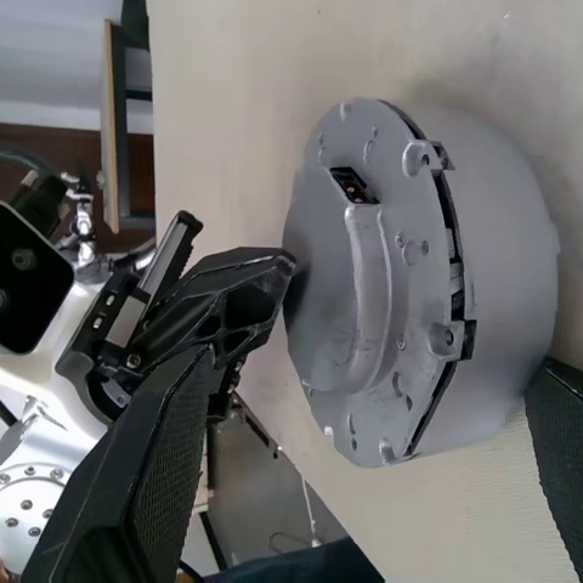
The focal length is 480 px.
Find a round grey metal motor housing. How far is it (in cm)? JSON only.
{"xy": [420, 309], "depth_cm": 8.5}
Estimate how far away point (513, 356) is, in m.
0.086
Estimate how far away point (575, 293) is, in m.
0.099
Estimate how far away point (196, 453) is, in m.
0.086
